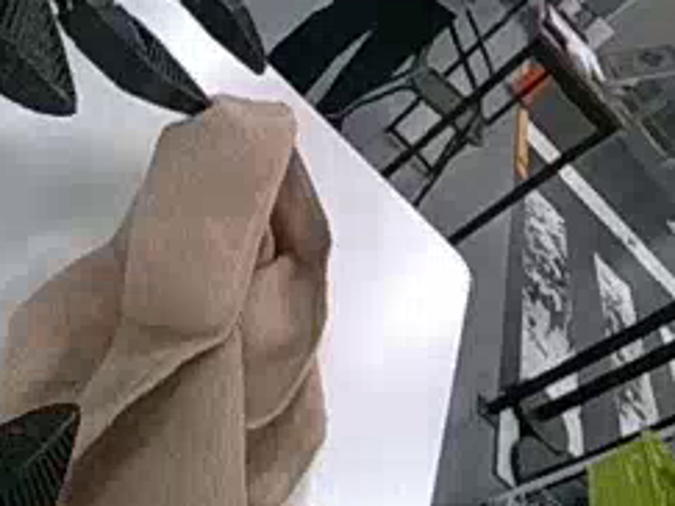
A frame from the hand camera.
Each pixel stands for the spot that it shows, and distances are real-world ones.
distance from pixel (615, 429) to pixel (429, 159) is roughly 63 in
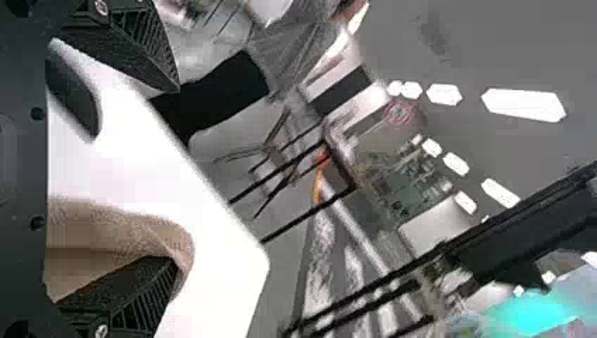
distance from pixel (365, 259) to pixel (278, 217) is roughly 97 in
